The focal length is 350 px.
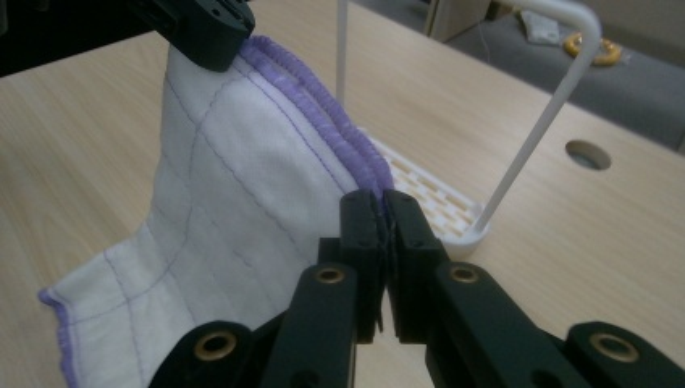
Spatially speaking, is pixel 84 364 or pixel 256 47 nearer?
pixel 256 47

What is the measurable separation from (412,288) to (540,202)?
12.70 inches

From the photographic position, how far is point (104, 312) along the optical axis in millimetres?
248

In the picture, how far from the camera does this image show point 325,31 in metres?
0.537

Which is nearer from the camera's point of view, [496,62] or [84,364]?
[84,364]

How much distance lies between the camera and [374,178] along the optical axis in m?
0.107

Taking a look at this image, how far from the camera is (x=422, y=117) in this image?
1.368ft

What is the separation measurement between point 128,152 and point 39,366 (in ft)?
0.645

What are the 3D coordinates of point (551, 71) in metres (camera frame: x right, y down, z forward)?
(1.025, -0.595, 1.704)

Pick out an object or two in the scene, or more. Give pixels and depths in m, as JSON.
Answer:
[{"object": "tall arched bar", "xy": [554, 105], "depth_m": 0.196}]

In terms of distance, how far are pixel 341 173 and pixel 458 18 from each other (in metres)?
1.982

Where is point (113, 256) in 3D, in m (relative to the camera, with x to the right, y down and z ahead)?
(-0.179, 0.049, 0.273)

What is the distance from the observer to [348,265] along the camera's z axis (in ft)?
0.245

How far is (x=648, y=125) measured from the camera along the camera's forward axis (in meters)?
1.483

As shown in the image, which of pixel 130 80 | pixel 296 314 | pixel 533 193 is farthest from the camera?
pixel 130 80

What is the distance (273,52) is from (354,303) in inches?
4.39

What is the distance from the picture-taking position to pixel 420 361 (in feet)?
0.794

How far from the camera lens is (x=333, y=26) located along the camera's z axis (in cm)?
54.9
